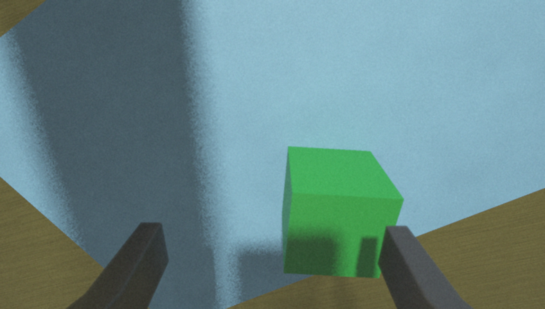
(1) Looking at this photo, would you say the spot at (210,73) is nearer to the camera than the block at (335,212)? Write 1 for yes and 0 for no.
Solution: 0
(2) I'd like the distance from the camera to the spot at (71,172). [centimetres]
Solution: 17 cm
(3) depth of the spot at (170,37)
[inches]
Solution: 5 in
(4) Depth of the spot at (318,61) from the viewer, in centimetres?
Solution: 14 cm
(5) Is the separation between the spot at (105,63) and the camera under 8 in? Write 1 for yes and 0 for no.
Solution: 1
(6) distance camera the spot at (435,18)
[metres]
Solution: 0.13 m
